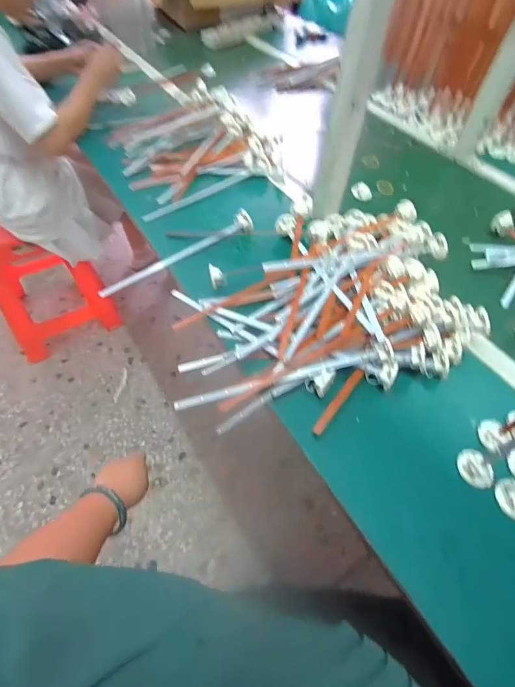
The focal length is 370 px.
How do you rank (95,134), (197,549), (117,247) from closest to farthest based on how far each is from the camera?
(95,134) < (197,549) < (117,247)

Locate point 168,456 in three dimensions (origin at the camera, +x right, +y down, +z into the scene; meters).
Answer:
(-0.279, 0.350, 1.157)

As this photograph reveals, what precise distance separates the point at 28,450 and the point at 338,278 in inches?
43.74

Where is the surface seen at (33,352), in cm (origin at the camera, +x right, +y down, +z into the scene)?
(-81.3, 3.3, 132.9)

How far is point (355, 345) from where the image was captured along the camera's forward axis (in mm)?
513

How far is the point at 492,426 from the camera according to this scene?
46.4cm

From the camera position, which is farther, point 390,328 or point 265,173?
point 265,173

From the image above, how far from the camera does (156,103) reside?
3.124 ft

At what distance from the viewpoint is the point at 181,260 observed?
63.1 cm

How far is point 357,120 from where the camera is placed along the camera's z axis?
0.544m

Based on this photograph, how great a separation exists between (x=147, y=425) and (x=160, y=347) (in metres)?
0.321

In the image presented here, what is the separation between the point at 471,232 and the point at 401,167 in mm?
238

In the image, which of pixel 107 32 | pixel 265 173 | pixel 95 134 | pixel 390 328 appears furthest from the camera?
pixel 107 32

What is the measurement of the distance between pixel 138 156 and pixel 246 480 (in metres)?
0.917

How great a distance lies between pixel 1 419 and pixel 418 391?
1.275 meters

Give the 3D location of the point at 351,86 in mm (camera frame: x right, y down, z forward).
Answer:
(131, -359, 500)

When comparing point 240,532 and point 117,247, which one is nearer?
point 240,532

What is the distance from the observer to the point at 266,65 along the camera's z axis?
117.1cm

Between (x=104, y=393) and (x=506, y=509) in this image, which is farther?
(x=104, y=393)

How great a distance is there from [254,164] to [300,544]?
0.953m

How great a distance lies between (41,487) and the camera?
3.541ft

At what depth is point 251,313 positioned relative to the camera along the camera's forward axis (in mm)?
569

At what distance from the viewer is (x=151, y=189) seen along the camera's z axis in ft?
2.431
